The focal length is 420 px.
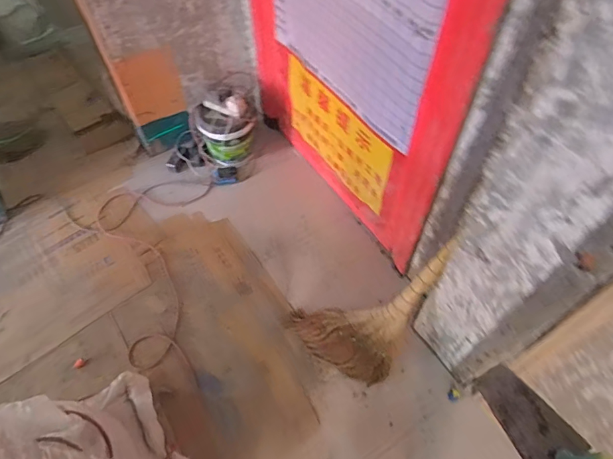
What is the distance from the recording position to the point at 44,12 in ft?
7.00

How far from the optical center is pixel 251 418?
4.314ft

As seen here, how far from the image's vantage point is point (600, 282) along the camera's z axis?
71.9 cm

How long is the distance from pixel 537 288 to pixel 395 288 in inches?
27.24

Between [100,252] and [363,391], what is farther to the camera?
[100,252]

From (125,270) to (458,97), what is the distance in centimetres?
130.1

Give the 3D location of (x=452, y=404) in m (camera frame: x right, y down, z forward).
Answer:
(0.451, 0.539, 1.280)

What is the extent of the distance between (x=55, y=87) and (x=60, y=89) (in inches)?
1.69

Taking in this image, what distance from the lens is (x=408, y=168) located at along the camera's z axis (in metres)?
1.24

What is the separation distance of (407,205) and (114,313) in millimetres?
1098

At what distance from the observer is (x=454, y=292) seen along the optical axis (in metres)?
1.13

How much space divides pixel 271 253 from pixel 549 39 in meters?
1.16

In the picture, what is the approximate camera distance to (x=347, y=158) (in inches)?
60.19

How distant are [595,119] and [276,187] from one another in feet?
4.19

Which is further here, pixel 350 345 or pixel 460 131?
pixel 350 345

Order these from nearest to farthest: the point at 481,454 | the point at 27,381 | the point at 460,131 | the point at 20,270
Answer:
the point at 460,131 < the point at 481,454 < the point at 27,381 < the point at 20,270

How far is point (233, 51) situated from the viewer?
1739mm

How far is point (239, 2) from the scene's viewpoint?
5.250ft

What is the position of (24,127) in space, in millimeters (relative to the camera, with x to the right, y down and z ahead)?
(-1290, -466, 1902)

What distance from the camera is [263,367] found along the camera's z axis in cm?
138.2

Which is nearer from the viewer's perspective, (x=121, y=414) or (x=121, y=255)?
(x=121, y=414)

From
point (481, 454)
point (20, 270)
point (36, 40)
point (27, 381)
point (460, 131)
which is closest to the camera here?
point (460, 131)

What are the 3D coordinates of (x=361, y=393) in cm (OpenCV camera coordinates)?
(17.5, 51.6, 131.0)
